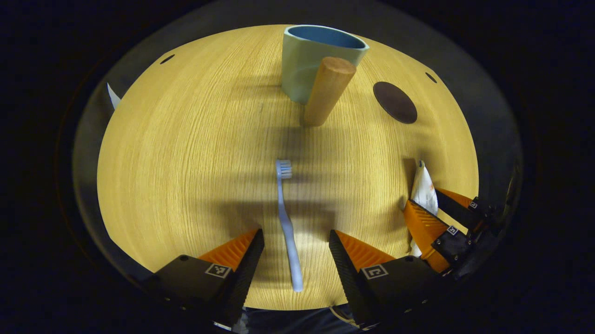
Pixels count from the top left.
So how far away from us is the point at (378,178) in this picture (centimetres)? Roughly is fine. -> That's 19cm.
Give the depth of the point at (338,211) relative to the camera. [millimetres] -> 174mm or so.
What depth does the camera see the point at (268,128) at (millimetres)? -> I'd estimate 184mm.
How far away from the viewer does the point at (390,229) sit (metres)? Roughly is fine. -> Approximately 0.18m.
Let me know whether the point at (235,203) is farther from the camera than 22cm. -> No.
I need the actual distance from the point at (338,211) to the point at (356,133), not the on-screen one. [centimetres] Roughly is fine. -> 12cm
